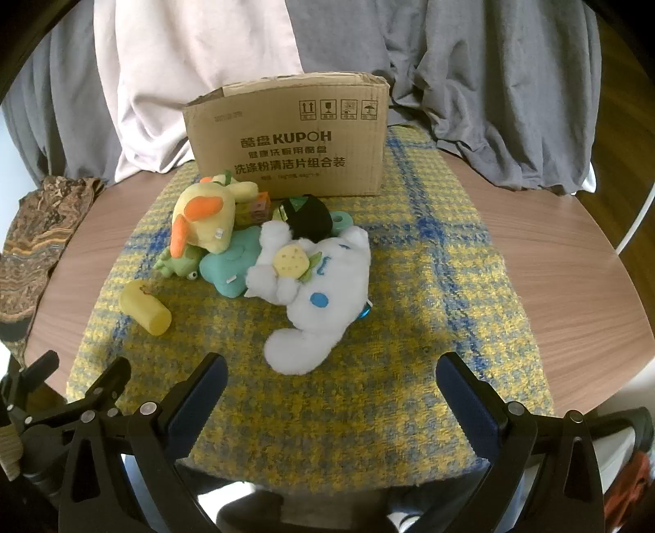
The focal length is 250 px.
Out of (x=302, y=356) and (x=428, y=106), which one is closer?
(x=302, y=356)

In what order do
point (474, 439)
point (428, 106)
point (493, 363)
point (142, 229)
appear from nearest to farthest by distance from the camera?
1. point (474, 439)
2. point (493, 363)
3. point (142, 229)
4. point (428, 106)

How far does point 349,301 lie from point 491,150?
1.498 feet

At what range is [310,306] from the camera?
0.554 ft

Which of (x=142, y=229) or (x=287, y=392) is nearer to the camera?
(x=287, y=392)

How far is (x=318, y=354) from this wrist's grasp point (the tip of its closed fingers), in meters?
0.048

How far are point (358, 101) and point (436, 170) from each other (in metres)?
0.217

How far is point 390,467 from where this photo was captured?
13.8 cm

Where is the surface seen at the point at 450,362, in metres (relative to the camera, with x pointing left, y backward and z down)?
(-0.048, -0.089, 0.032)

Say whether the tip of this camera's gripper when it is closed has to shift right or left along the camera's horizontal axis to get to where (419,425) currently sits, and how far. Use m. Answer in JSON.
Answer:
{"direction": "right", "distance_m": 0.065}

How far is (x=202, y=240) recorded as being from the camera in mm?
211

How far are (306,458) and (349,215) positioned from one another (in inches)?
10.11

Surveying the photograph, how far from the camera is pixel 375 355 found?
0.191m

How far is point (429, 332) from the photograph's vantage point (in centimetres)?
20.0

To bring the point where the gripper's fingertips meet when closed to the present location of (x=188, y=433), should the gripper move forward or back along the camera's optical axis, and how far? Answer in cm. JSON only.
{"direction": "back", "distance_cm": 6.5}

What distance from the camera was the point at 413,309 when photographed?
214 millimetres

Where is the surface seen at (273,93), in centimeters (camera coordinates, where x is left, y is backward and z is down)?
(5.7, -19.9, -19.0)

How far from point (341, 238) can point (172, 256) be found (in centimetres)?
15.6

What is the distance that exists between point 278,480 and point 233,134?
0.328m

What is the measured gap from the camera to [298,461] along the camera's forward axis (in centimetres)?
14.4

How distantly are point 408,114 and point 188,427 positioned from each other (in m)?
0.653

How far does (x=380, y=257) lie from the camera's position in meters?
0.253

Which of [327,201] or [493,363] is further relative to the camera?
[327,201]

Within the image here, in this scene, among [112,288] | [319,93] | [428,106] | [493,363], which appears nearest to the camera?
[493,363]

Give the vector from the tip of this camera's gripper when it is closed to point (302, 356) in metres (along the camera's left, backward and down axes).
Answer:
(0.020, -0.042, 0.017)

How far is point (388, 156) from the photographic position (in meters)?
0.396

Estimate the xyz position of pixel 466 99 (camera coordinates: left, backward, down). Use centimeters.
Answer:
(-28.3, -36.3, -37.5)
